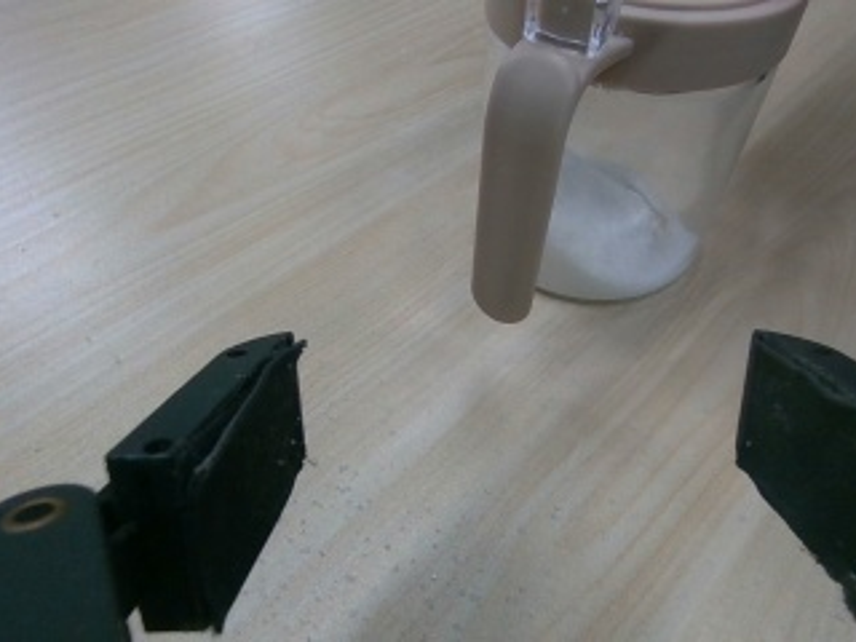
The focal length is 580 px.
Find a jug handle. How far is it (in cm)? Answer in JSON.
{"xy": [544, 73], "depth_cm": 11.3}
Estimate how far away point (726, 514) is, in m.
0.147
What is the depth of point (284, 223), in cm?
21.0
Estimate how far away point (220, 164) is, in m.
0.231
